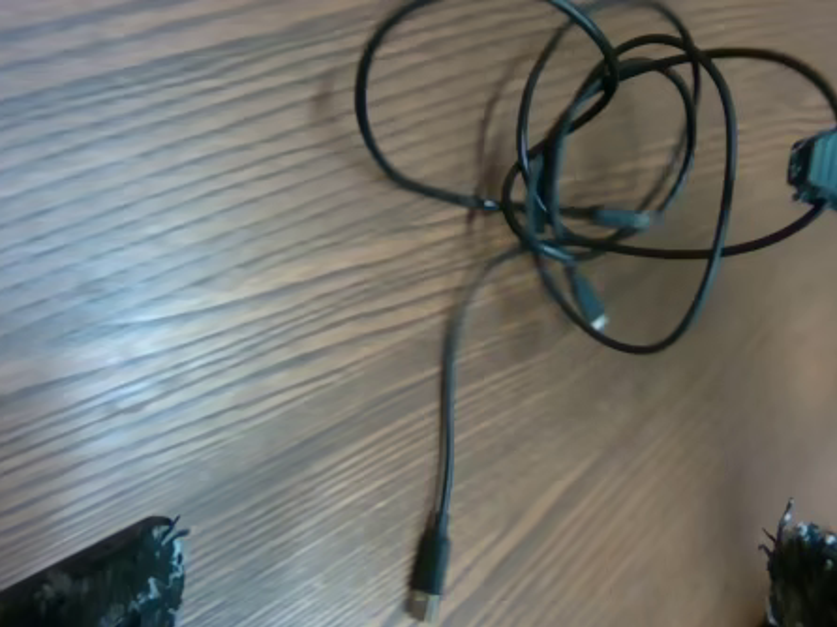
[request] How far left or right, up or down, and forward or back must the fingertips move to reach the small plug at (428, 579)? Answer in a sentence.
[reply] In gripper coordinates, the offset from the fingertips to the small plug at (428, 579) is 1 inch left, 6 inches down and 6 inches forward.
